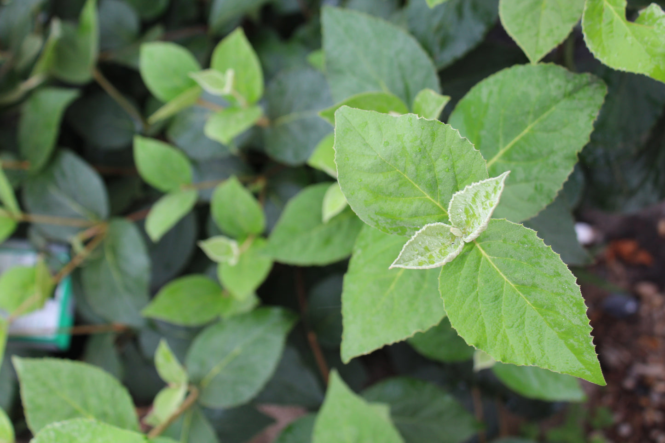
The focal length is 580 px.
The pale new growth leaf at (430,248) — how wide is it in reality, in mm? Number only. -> 16
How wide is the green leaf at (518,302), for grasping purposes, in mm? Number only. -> 46
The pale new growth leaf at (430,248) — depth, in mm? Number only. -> 225
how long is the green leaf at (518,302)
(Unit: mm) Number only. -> 74
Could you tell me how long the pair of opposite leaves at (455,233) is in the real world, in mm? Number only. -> 54
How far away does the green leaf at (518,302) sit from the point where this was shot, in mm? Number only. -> 223
